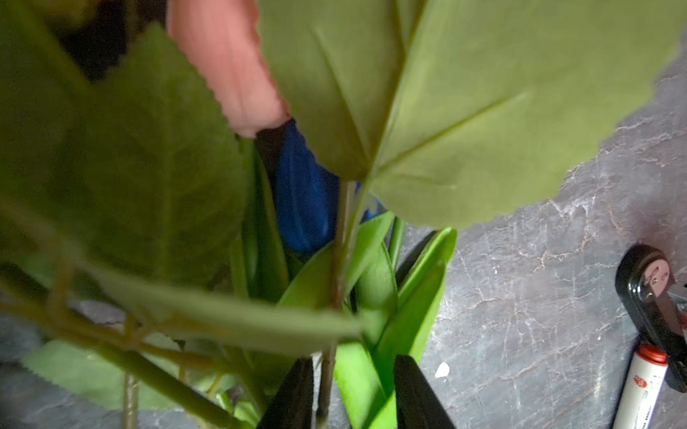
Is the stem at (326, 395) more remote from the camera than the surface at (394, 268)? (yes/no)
no
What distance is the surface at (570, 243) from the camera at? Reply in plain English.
Looks like 0.156 metres.
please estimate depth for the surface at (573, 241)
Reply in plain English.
I'd estimate 0.156 metres.
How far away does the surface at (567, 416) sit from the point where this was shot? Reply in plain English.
Somewhere near 0.188 metres.
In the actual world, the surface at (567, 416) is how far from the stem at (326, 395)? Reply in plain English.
approx 0.207 metres
